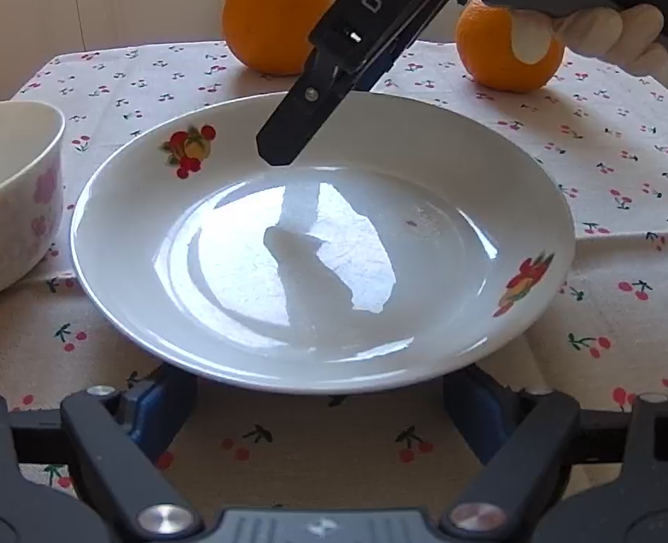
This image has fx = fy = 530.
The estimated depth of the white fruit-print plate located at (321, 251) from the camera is 7.7 inches.
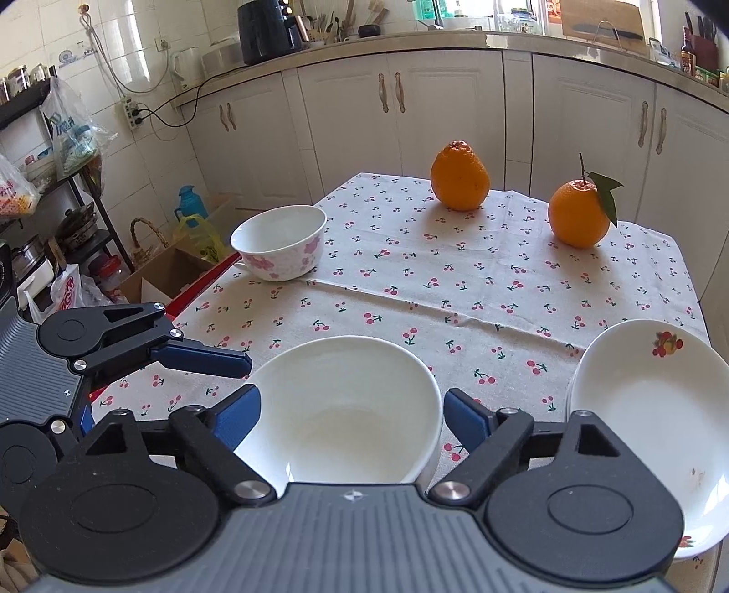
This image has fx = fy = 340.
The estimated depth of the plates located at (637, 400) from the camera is 7.5 inches.
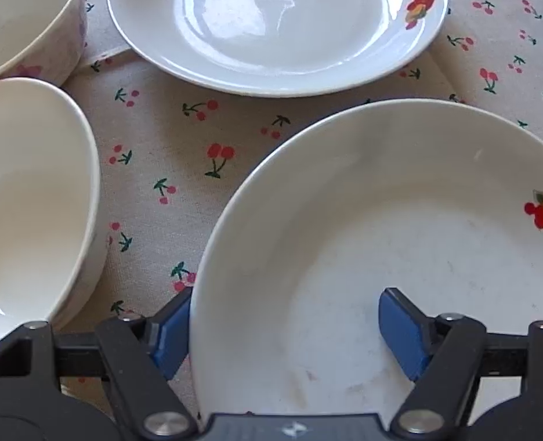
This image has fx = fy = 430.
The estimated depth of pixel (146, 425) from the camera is 2.5 inches.
